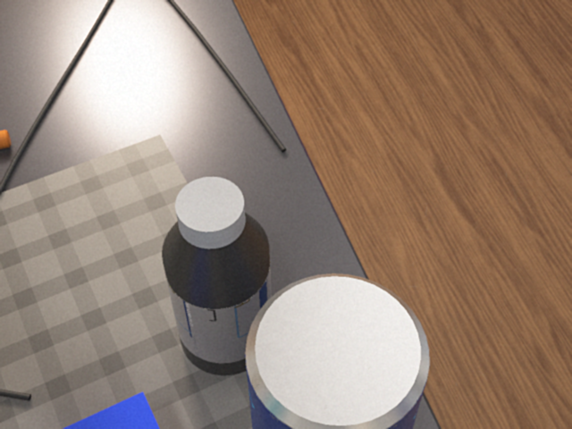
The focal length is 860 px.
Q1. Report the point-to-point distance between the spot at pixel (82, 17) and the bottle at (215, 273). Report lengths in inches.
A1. 12.4 inches

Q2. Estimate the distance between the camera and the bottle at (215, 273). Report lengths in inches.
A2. 15.1 inches

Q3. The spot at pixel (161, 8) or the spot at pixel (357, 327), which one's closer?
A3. the spot at pixel (357, 327)

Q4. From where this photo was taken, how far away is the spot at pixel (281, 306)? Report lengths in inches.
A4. 13.9 inches

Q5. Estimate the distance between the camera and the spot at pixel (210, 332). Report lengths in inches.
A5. 16.4 inches

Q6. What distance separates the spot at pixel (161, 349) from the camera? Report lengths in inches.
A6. 18.3 inches

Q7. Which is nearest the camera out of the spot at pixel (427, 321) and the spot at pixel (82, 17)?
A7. the spot at pixel (82, 17)

